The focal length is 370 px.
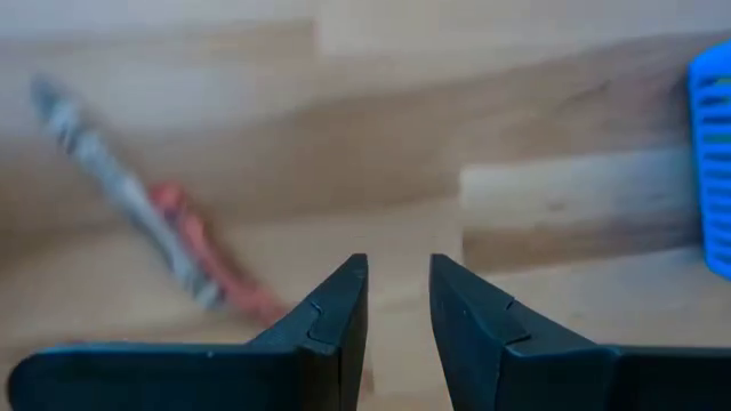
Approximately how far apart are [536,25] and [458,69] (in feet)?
0.11

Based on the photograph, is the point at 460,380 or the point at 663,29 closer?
the point at 460,380

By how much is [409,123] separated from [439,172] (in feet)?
0.07

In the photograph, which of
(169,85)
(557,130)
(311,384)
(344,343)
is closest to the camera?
(311,384)

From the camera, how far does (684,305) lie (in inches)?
6.61

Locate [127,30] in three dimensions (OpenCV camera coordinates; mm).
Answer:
(-78, -58, 119)

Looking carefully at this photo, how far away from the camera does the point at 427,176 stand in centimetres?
14.1

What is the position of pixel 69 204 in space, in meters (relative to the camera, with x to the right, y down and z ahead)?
(-0.103, -0.001, 0.126)

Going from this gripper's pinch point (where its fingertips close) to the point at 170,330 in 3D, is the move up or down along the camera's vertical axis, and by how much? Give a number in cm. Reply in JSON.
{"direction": "down", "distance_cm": 2.7}

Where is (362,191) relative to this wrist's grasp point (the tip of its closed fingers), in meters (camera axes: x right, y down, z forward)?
(-0.012, -0.026, 0.029)

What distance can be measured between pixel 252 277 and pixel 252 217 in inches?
0.92

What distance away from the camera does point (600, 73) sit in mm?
143

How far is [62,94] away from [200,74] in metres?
0.04

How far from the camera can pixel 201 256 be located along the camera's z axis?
13.5 centimetres

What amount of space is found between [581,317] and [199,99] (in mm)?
178

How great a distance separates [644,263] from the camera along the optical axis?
0.528ft

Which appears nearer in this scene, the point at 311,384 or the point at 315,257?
the point at 311,384

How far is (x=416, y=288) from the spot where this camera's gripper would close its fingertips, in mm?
43

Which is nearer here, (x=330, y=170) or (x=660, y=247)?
(x=330, y=170)

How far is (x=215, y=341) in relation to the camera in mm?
142

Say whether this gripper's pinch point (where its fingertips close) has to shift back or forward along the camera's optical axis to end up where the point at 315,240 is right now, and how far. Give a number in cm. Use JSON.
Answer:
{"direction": "forward", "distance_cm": 3.0}

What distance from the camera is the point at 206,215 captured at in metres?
0.13

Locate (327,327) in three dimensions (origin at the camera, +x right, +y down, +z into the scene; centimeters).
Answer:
(-0.7, 2.0, 6.3)

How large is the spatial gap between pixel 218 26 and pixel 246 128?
0.112 ft

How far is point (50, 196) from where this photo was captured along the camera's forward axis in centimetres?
12.5

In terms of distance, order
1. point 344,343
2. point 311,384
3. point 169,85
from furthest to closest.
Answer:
point 169,85, point 344,343, point 311,384

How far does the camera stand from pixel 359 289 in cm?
8.0
